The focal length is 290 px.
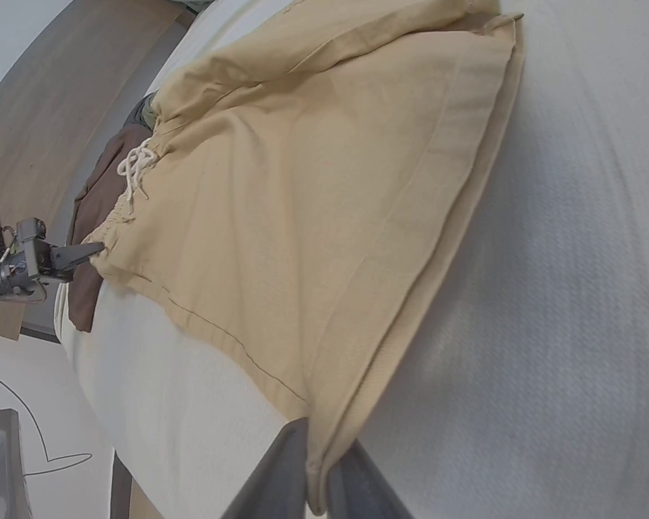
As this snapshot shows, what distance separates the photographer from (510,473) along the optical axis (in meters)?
0.07

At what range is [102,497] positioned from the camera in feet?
2.36

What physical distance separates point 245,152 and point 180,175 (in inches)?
3.84

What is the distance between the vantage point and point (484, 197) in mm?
101

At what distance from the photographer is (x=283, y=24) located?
0.20 meters

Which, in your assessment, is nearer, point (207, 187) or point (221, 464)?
point (221, 464)

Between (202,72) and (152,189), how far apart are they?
14.0 centimetres

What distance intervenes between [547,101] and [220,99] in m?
0.26

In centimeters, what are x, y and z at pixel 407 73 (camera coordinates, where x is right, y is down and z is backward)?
(4.5, -10.0, -13.5)

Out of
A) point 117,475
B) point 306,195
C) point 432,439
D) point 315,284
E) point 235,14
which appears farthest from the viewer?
point 117,475

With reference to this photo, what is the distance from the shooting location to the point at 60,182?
668 mm

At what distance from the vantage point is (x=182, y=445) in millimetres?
157

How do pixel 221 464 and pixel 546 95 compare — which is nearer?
pixel 546 95

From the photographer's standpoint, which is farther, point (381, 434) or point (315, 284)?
point (315, 284)

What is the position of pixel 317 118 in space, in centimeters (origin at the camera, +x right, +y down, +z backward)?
(-0.4, -9.0, -17.3)

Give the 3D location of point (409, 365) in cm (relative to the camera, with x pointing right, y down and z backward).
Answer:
(3.2, 3.9, -10.1)

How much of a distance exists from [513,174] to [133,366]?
0.32m

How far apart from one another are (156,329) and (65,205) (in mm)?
838

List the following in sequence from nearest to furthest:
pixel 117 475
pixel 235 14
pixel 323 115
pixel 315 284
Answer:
pixel 315 284 < pixel 323 115 < pixel 235 14 < pixel 117 475

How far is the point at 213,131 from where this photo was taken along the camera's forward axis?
237 mm

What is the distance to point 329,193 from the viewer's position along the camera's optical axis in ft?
0.45

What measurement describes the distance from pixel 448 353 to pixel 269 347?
3.26 inches

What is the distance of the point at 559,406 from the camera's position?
0.07 metres
